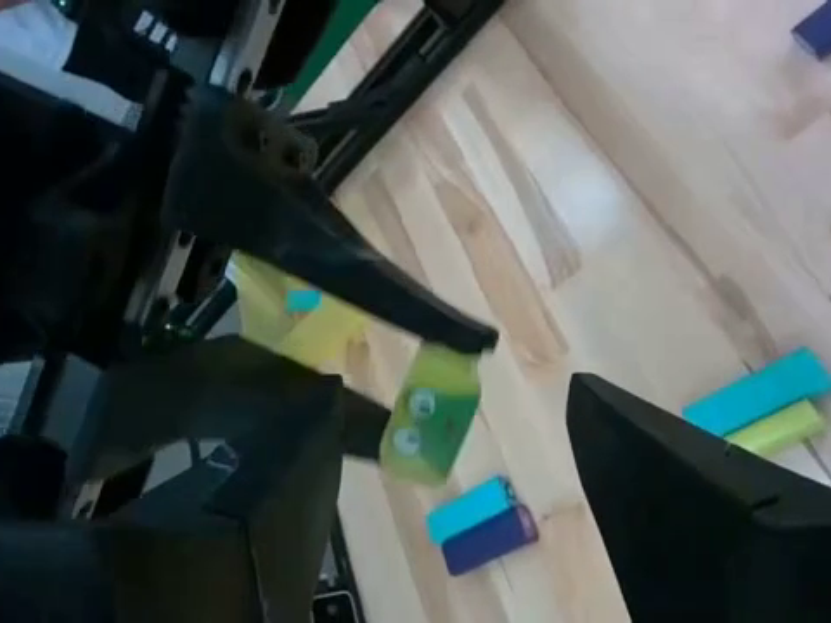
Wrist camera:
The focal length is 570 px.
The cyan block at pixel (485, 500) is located 12.8 inches from the end effector's fingertips.
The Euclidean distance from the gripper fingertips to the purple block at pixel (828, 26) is 14.3 inches.
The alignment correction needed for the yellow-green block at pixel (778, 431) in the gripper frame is 6.9 inches to the right and 4.2 inches down.
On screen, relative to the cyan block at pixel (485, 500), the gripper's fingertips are higher.
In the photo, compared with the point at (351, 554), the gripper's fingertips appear higher.
